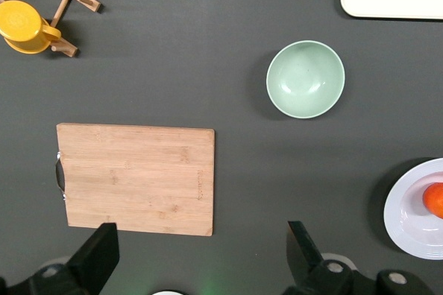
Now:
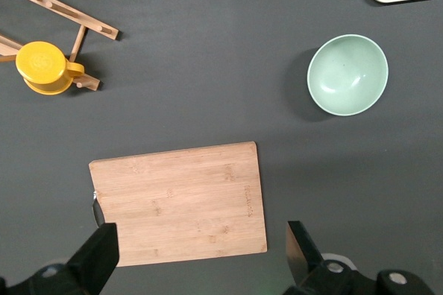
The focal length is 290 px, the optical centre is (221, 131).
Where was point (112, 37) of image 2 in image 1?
[93, 9]
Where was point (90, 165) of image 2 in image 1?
[58, 126]
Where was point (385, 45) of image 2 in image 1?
[350, 57]
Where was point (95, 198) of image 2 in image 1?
[58, 158]
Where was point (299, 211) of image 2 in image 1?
[247, 202]
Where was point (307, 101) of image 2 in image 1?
[267, 99]
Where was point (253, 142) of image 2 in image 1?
[211, 130]
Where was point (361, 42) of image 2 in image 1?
[324, 50]
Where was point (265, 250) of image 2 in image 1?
[209, 234]
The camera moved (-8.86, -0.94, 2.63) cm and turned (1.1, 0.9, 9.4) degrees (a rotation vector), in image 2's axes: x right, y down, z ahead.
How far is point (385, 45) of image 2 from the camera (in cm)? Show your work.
Same point in image 1: (350, 57)
Lens distortion: small
Without the rotation = (350, 57) rotated by (-1.1, -0.9, -9.4) degrees = (331, 44)
Disparity in x = 331 - 385 = -54 px
Pixels from centre = 331 - 221 = 110 px
Depth = (focal length * move right - pixels from centre * move ahead) / disparity = (290 * (-8.86) - 110 * 2.63) / (-54) = (-2569.4 - 289.3) / (-54) = -2858.7 / (-54) = 52.9 cm
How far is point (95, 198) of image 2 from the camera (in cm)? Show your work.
Same point in image 1: (58, 158)
Lens distortion: small
Without the rotation = (58, 158) rotated by (-1.1, -0.9, -9.4) degrees = (59, 191)
Disparity in x = 59 - 95 = -36 px
Pixels from centre = 59 - 221 = -162 px
Depth = (focal length * move right - pixels from centre * move ahead) / disparity = (290 * (-8.86) - (-162) * 2.63) / (-36) = (-2569.4 - (-426.06)) / (-36) = -2143.34 / (-36) = 59.5 cm
